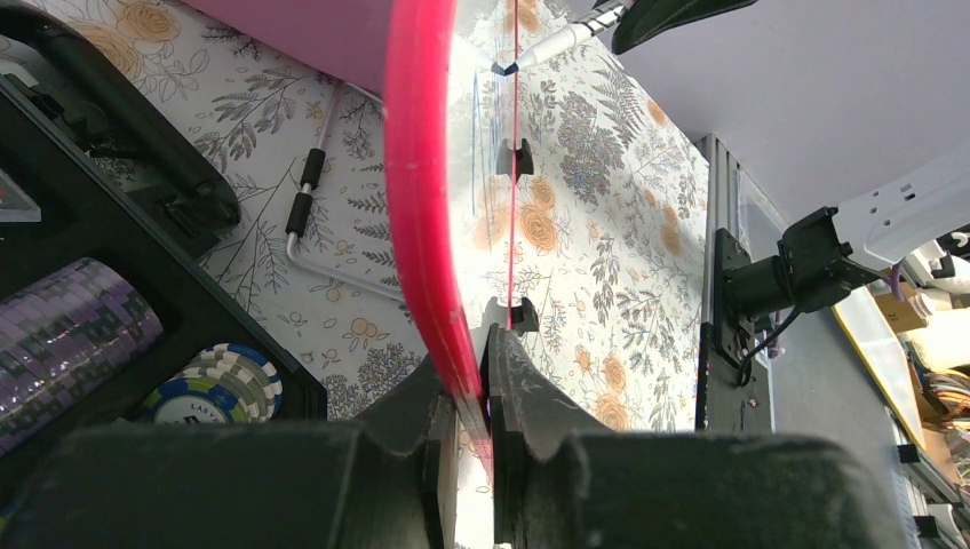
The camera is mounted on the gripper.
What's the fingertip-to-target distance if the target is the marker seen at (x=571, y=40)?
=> Approximately 14.3 cm.
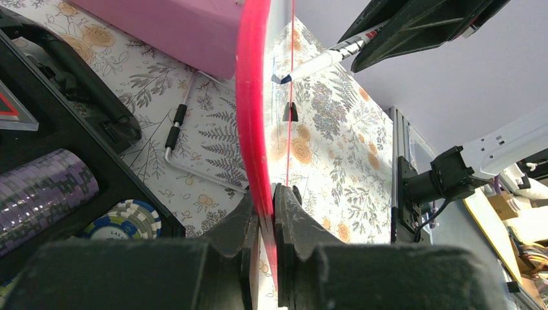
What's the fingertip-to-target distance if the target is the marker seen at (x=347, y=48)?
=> Approximately 9.9 cm.
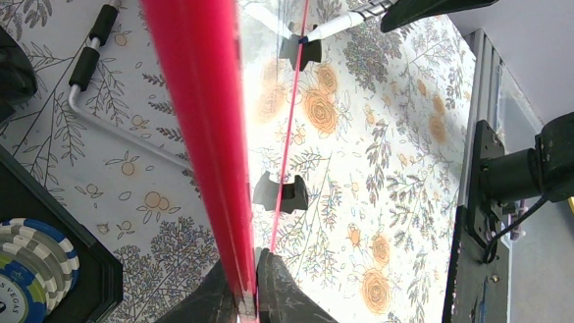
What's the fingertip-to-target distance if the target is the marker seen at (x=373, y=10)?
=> Approximately 20.0 cm.
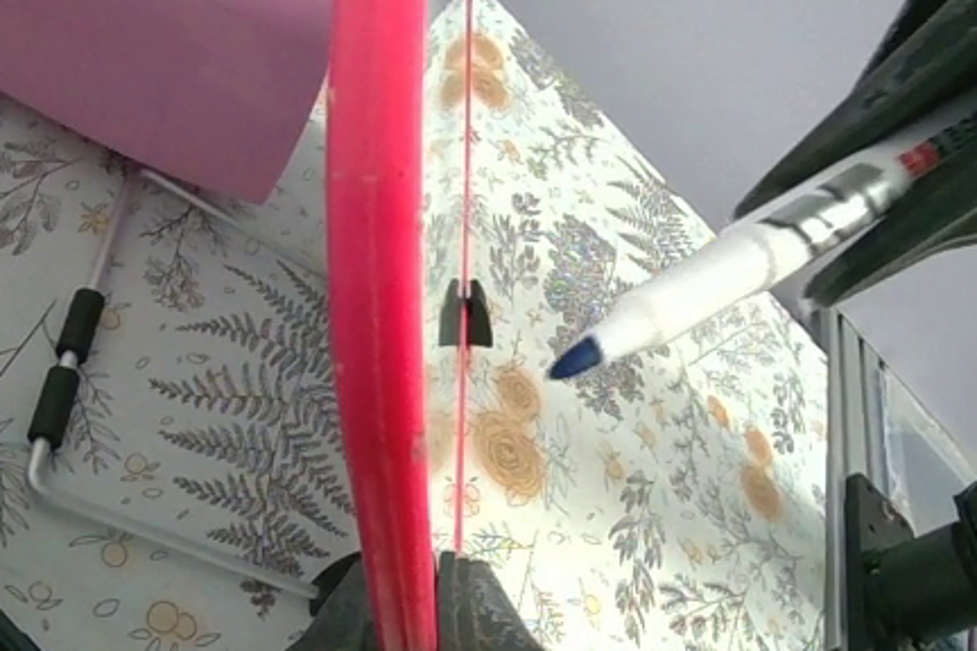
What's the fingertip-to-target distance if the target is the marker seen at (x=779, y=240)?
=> Approximately 7.0 cm.
